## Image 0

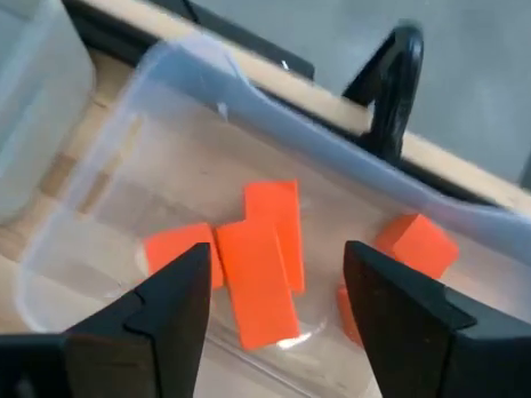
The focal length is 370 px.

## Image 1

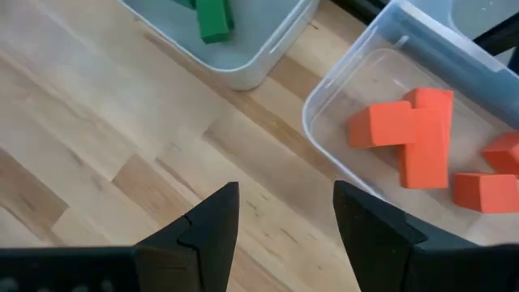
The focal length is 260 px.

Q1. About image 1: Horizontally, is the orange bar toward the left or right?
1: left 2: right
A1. 2

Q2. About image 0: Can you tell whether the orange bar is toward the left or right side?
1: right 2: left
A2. 2

